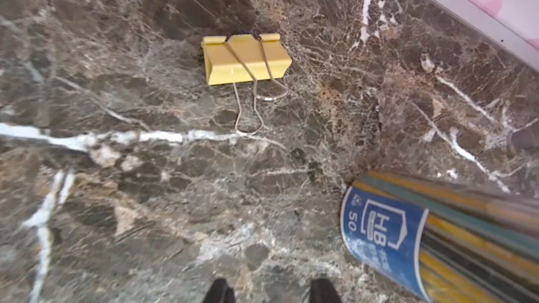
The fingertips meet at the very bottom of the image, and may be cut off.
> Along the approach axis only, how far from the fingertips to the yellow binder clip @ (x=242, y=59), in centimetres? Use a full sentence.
Along where the gripper points, the separation between its tips and the yellow binder clip @ (x=242, y=59) is 12.3 centimetres.
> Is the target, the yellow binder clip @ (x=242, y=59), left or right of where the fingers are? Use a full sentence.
Compared with the jaws, the yellow binder clip @ (x=242, y=59) is off to the left.
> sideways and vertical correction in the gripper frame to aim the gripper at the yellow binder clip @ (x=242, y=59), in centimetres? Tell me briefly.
The gripper should go 1.8 centimetres left and 2.7 centimetres up.
